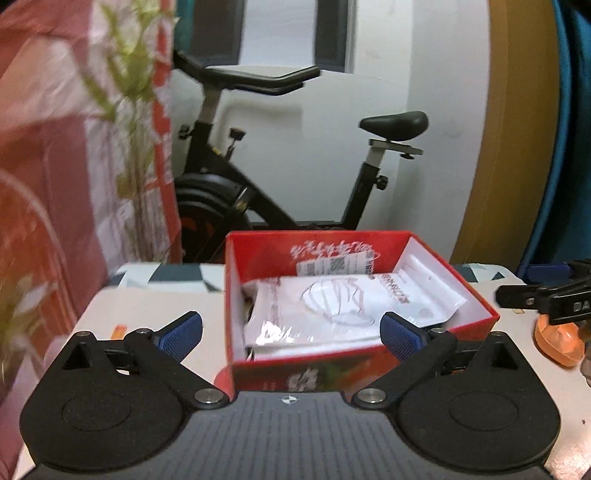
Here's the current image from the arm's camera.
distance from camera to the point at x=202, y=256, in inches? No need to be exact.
38
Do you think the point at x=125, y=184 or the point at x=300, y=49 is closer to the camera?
point at x=125, y=184
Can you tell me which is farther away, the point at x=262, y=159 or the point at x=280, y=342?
point at x=262, y=159
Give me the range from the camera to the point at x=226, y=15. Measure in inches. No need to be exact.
36
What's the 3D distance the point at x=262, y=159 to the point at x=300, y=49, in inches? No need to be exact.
22
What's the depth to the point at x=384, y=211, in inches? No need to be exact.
50
